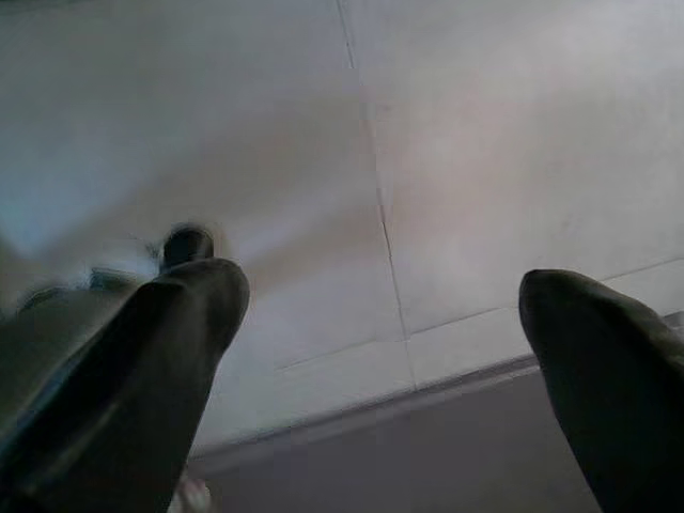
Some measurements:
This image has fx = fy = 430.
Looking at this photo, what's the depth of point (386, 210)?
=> ~24.8 in
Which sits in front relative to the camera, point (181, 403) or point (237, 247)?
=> Point (181, 403)
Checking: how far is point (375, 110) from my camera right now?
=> ~23.4 in
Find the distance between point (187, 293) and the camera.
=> ~3.0 in
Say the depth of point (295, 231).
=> ~24.7 in
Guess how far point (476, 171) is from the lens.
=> ~24.6 in
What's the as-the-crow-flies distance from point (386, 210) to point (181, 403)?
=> ~22.4 in
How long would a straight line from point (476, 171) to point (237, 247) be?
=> ~14.3 in
